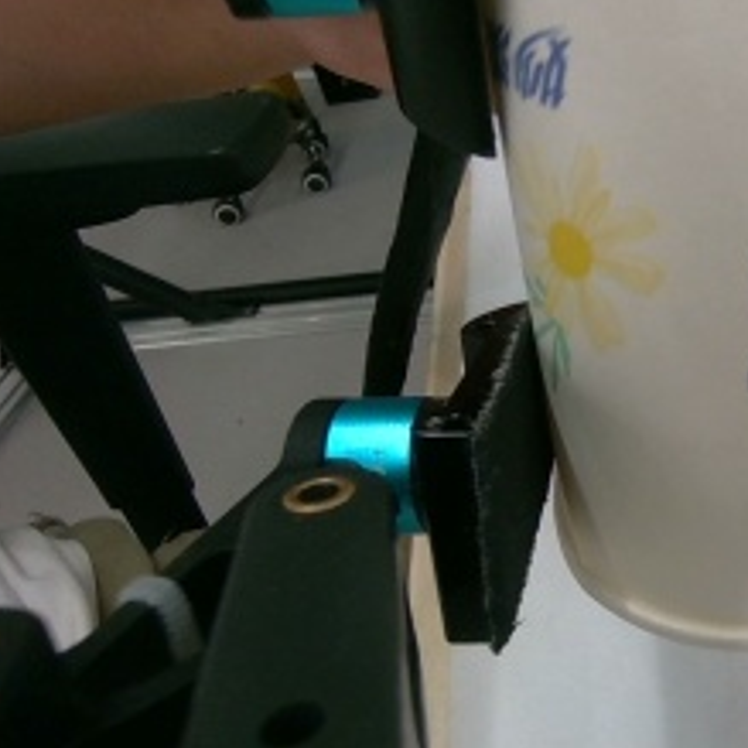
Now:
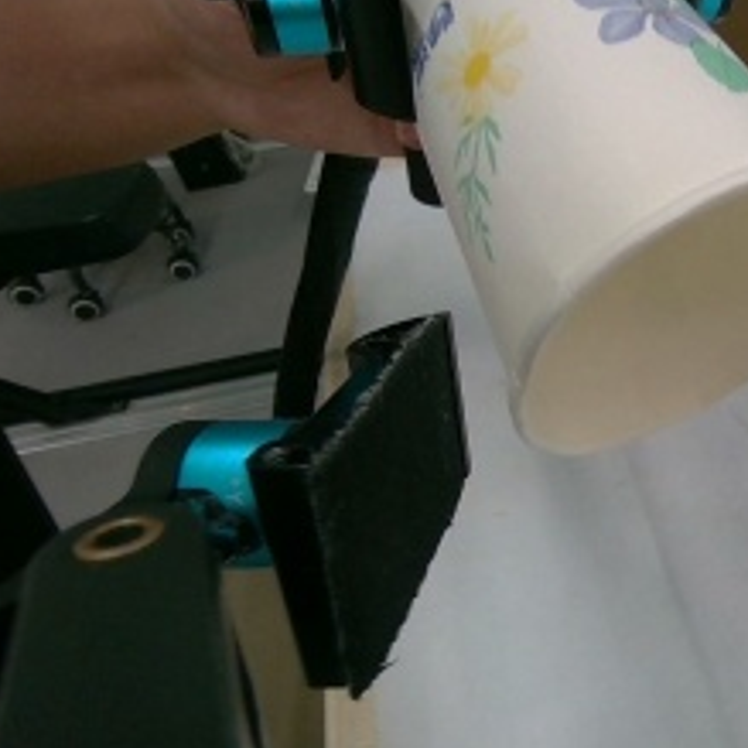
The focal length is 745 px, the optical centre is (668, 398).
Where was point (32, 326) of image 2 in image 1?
[179, 224]
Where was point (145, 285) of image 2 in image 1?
[282, 194]
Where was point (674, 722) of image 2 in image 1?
out of view
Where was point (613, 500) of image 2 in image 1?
hidden
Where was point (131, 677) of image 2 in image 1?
on the gripper
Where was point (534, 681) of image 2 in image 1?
out of view
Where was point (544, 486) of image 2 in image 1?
hidden
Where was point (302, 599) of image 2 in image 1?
on the gripper
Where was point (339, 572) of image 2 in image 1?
on the gripper
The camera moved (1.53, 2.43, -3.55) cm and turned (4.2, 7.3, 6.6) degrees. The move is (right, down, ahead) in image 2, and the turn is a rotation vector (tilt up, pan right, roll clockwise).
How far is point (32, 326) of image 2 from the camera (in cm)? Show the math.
Match in image 1: (179, 224)
Lens distortion: too large to triangulate
Depth by eye ~ 164.5 cm
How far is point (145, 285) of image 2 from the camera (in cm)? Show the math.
Match in image 1: (282, 194)
Lens distortion: small
Without the rotation = (282, 194) rotated by (-4.2, -7.3, -6.6) degrees = (140, 292)
Shift in y = 292 - 285 = 7 px, too small to triangulate
Depth by eye ~ 175.6 cm
